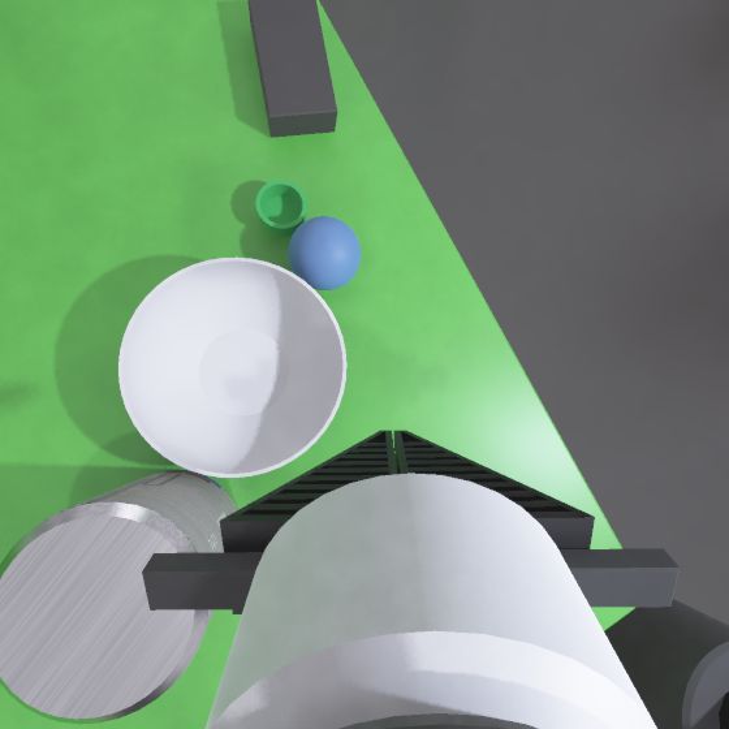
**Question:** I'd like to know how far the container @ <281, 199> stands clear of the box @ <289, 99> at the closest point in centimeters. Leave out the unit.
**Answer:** 4

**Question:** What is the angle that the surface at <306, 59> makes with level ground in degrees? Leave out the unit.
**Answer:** 0

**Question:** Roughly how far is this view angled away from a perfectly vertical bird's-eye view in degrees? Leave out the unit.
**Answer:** 10

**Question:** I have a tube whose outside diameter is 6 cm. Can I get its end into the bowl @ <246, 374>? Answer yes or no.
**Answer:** Yes.

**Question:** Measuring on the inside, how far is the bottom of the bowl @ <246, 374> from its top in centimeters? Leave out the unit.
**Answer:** 4

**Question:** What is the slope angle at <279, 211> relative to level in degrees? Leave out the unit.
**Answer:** 0

